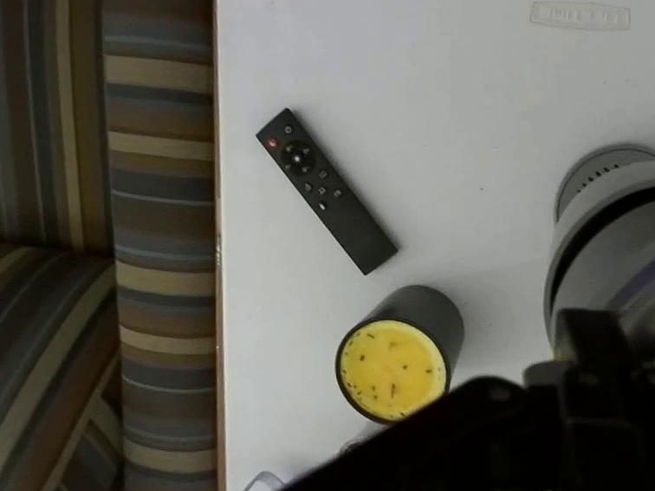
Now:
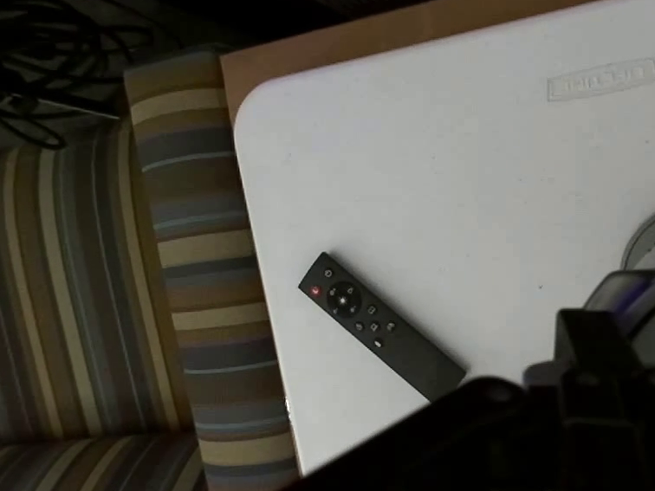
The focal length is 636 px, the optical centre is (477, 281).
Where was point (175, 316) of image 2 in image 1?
[112, 135]
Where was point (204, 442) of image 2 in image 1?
[122, 265]
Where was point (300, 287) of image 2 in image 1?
[257, 135]
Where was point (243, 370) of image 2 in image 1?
[175, 203]
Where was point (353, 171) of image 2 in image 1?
[333, 38]
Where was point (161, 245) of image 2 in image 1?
[110, 59]
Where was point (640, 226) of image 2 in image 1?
[583, 157]
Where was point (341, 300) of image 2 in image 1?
[296, 158]
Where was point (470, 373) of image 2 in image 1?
[402, 253]
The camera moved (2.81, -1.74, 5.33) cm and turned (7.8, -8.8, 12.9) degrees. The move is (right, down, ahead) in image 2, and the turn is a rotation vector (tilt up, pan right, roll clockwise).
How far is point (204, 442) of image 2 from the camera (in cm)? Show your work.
In image 1: (122, 265)
Lens distortion: small
Without the rotation = (122, 265) rotated by (-7.8, 8.8, -12.9) degrees = (251, 414)
Shift in x = 251 - 204 = 47 px
Pixels from centre = 251 - 477 = -226 px
Depth = (focal length × move right - pixels from centre × move ahead) / shift = (636 × 2.81 - (-226) × 5.33) / 47 = (1787.16 - (-1204.58)) / 47 = 2991.74 / 47 = 63.7 cm
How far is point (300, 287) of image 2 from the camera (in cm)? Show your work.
In image 1: (257, 135)
Lens distortion: small
Without the rotation = (257, 135) rotated by (-7.8, 8.8, -12.9) degrees = (348, 266)
Shift in x = 348 - 300 = 48 px
Pixels from centre = 348 - 477 = -129 px
Depth = (focal length × move right - pixels from centre × move ahead) / shift = (636 × 2.81 - (-129) × 5.33) / 48 = (1787.16 - (-687.57)) / 48 = 2474.73 / 48 = 51.6 cm
